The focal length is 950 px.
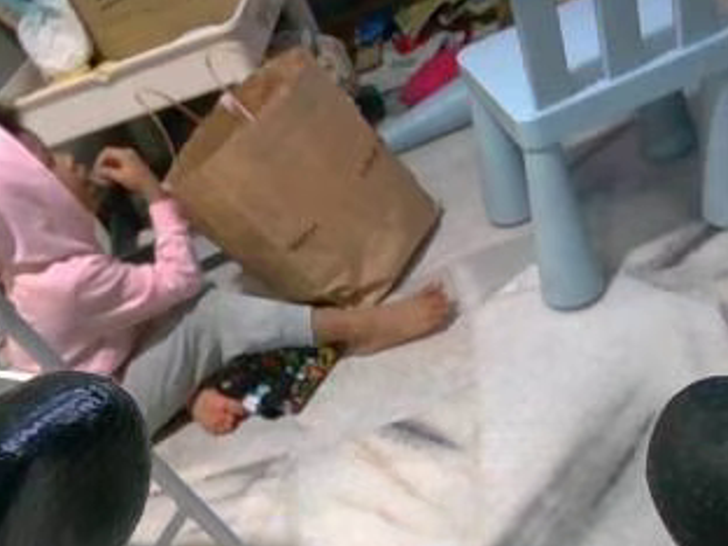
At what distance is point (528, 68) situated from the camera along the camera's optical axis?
3.596ft

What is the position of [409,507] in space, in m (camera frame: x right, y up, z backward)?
(0.052, -0.269, -1.077)

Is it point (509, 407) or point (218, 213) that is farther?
point (218, 213)

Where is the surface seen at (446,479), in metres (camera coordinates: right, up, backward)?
(0.096, -0.240, -1.095)

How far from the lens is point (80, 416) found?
0.088m

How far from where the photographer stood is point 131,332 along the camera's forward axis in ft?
4.147

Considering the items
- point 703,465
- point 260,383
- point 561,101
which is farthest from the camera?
point 260,383

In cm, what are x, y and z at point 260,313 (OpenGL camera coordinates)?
(-14.0, -5.6, -128.6)

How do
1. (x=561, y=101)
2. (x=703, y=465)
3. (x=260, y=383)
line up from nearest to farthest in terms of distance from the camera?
1. (x=703, y=465)
2. (x=561, y=101)
3. (x=260, y=383)

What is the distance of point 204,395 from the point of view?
131.0cm

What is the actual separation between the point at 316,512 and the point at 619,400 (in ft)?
1.244

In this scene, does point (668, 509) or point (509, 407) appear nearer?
point (668, 509)

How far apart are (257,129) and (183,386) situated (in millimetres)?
358

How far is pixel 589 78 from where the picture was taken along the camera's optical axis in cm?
113.4

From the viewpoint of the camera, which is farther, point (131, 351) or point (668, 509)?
point (131, 351)

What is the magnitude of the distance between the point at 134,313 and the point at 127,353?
0.240 ft

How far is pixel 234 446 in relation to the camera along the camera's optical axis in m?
1.277

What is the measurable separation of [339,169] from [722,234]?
51.8cm

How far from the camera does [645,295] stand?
1.229 metres

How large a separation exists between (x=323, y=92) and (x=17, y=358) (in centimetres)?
54.0

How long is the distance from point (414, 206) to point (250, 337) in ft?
1.120

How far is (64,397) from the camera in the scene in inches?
3.63

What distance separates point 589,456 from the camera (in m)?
1.047
